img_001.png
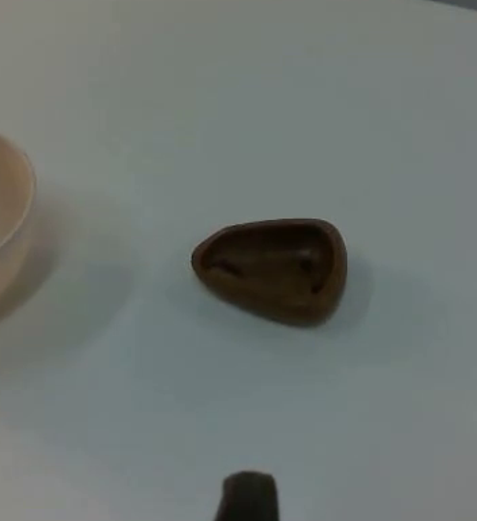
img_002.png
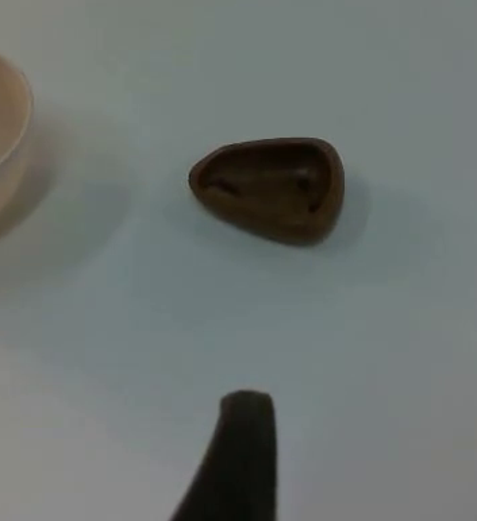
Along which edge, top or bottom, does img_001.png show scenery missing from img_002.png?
top

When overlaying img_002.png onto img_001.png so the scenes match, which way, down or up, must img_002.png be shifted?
down

